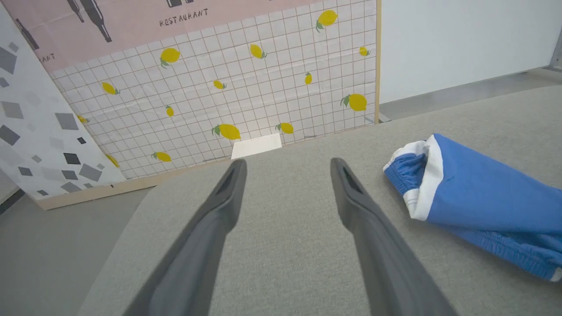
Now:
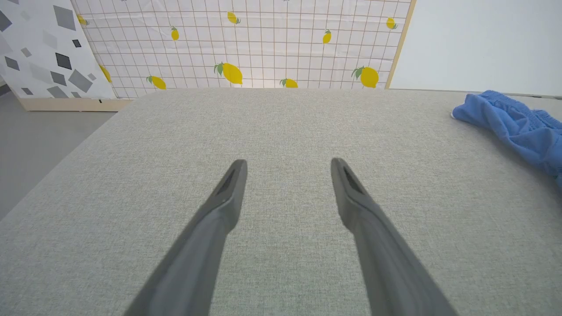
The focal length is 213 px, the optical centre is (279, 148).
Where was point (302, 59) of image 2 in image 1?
[290, 103]
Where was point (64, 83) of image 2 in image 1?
[75, 178]
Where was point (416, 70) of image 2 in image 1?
[400, 81]
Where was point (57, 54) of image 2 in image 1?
[65, 154]
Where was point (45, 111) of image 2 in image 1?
[61, 207]
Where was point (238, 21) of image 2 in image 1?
[224, 86]
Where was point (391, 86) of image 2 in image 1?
[381, 103]
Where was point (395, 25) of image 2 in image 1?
[368, 52]
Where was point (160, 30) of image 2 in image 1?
[155, 111]
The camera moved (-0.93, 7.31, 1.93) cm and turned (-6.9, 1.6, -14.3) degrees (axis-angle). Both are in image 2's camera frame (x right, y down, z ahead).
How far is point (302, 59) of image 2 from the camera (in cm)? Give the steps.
Same point in image 1: (290, 103)
Lens distortion: small
With the camera's turn undone = (290, 103) rotated by (6.9, -1.6, 14.3) degrees = (299, 79)
Parallax in y = 79 - 59 = 20 px
Pixels from centre = 79 - 148 = -69 px
Depth = (focal length * move down - pixels from centre * move ahead) / parallax = (213 * 7.31 - (-69) * 1.93) / 20 = (1557.03 - (-133.17)) / 20 = 1690.2 / 20 = 84.5 cm
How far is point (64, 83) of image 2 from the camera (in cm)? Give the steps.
Same point in image 1: (75, 178)
Lens distortion: too large to triangulate
Depth by eye ≈ 91.8 cm
